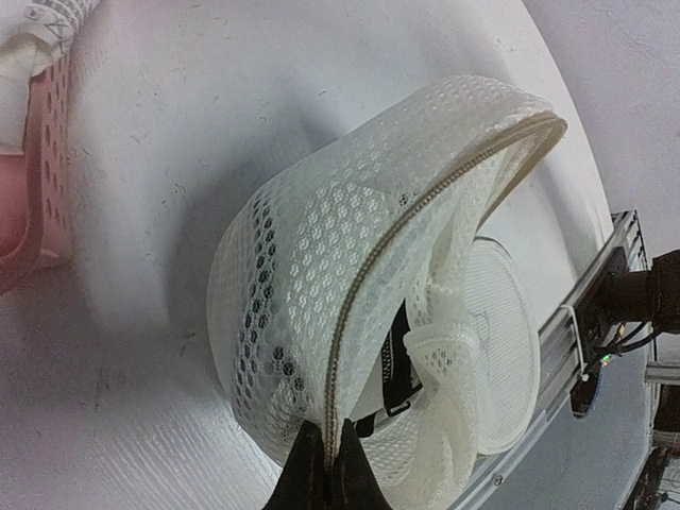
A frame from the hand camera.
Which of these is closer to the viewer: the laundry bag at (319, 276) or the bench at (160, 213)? the laundry bag
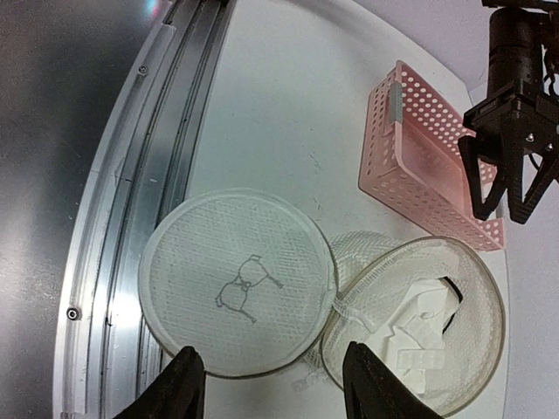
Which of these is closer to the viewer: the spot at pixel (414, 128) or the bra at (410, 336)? the bra at (410, 336)
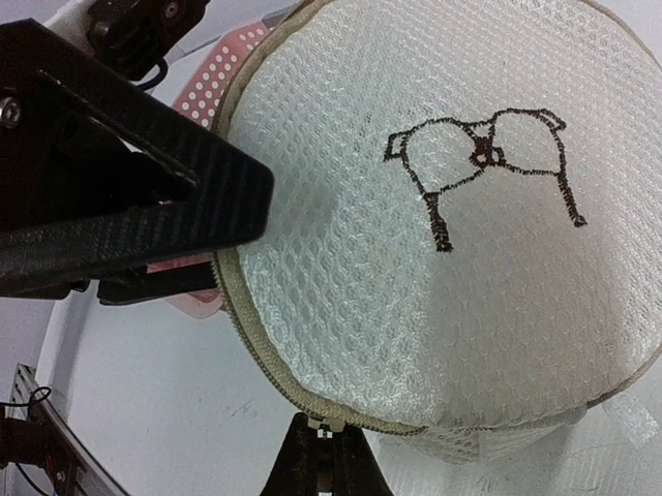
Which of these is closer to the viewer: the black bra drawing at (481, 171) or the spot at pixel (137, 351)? the black bra drawing at (481, 171)
